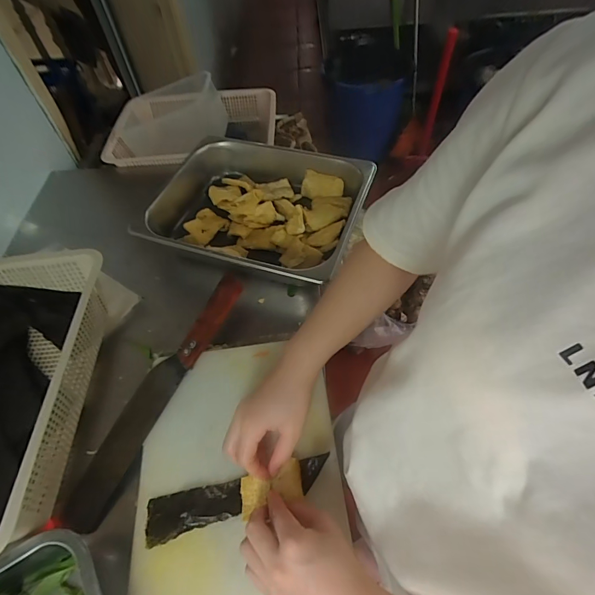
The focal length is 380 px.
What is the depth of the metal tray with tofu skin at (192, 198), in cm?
62.6
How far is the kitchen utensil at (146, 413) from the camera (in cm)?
46.3
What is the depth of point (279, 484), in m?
0.394
